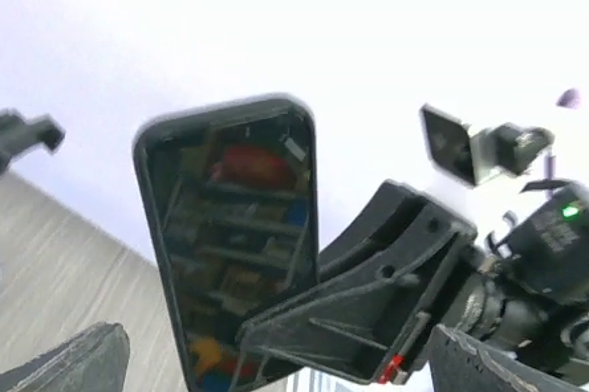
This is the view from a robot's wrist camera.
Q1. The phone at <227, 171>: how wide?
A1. Roughly 74 millimeters

